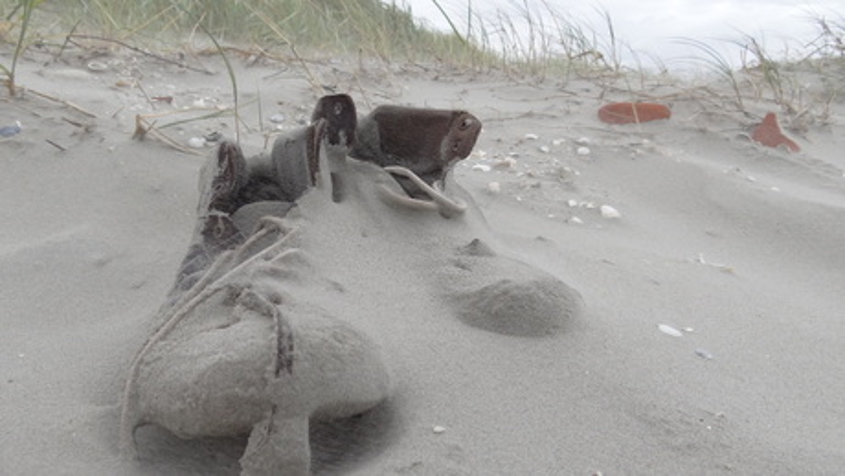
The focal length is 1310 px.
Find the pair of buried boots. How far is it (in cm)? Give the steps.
Location: (298, 168)
Edges: (199, 212), (474, 116)
Apparent size = sqrt((474 - 199)**2 + (212 - 116)**2) = 291 px
Real size ~ 22.0 cm
Distance from the camera = focal length * real size / apparent size = 1310 * 22.0 / 291 = 99.0 cm
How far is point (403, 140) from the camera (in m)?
1.012
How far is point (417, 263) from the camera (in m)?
0.925
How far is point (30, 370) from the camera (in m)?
0.858
